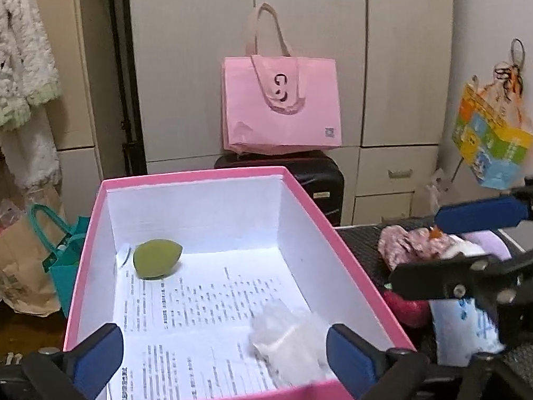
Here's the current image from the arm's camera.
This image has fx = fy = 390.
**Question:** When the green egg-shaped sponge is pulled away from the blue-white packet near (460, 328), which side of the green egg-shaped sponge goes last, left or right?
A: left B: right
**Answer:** B: right

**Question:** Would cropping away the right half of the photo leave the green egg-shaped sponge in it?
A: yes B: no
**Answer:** A: yes

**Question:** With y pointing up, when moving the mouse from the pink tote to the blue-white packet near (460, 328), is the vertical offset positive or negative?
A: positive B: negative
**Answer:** B: negative

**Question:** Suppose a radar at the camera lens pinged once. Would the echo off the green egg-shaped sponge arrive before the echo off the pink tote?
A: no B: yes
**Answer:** B: yes

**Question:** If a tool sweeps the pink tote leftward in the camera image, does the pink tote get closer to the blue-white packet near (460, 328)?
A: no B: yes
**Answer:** A: no

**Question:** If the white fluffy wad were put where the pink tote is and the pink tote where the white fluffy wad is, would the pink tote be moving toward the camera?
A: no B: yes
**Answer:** B: yes

